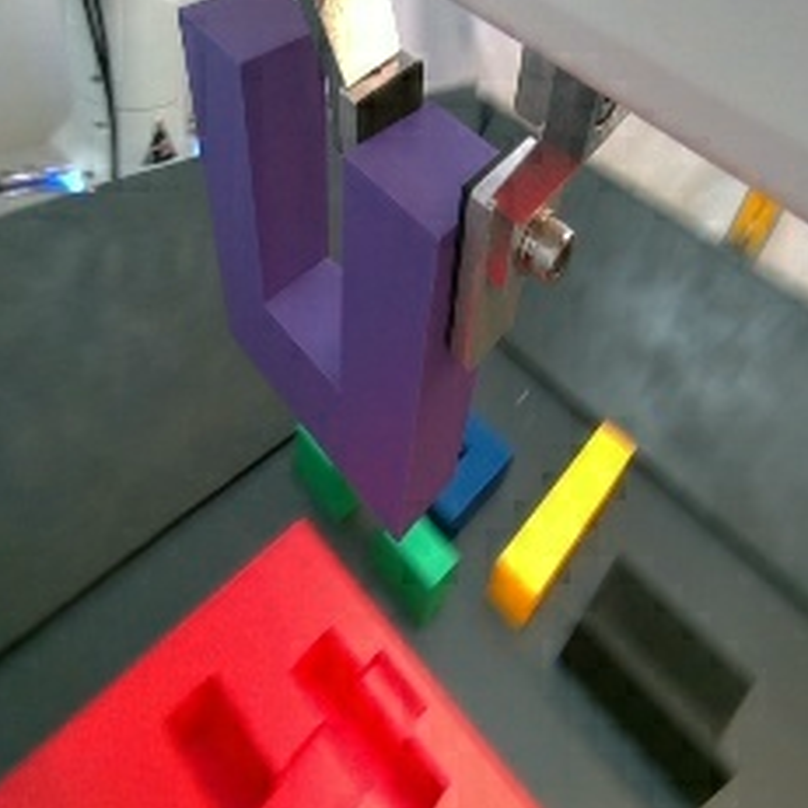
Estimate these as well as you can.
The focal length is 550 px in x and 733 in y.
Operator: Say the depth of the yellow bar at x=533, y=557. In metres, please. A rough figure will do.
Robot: approximately 0.45 m
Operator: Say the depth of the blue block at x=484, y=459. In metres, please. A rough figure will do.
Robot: approximately 0.52 m
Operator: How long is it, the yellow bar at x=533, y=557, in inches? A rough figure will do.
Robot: approximately 8 in
